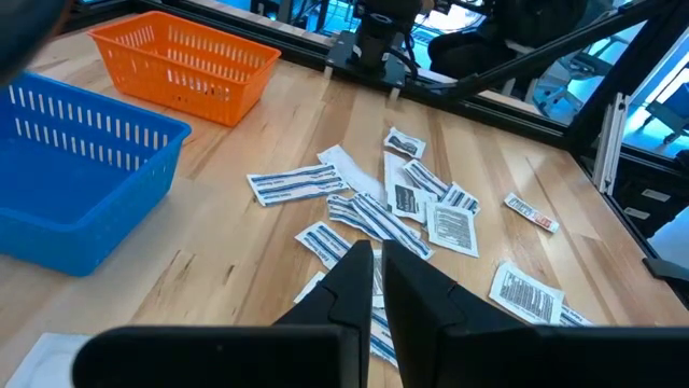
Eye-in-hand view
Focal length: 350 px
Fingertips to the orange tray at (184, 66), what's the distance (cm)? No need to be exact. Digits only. 30
